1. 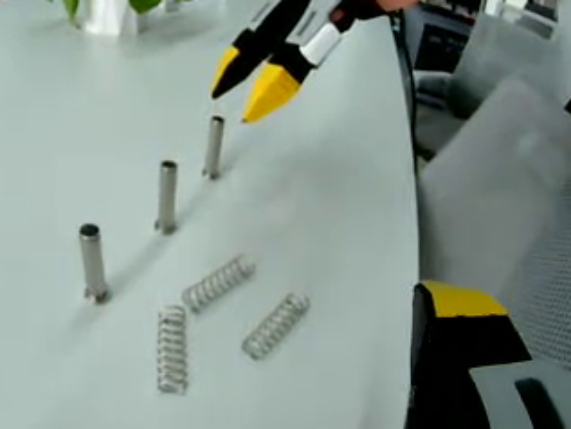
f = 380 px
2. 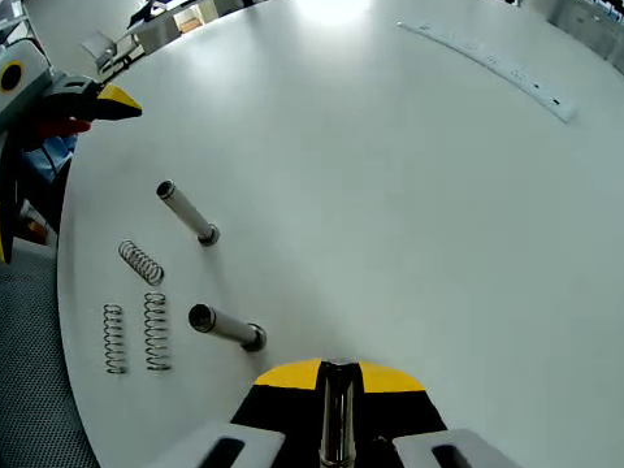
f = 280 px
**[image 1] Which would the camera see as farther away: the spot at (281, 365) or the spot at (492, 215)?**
the spot at (492, 215)

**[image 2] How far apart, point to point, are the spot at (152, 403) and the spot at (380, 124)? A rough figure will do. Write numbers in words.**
eleven inches

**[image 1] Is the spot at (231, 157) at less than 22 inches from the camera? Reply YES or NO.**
YES

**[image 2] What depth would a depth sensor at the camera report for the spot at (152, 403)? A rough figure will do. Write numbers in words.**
five inches

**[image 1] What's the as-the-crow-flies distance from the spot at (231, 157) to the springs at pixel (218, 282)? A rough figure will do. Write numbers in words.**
six inches

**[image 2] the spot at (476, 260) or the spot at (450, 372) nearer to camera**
the spot at (450, 372)

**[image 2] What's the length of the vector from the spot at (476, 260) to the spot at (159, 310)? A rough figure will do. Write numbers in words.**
eight inches

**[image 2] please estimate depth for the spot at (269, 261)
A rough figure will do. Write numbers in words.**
seven inches

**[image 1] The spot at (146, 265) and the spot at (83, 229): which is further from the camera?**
the spot at (146, 265)

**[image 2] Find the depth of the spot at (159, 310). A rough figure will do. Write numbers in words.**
seven inches

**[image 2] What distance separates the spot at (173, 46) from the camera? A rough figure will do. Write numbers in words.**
eighteen inches

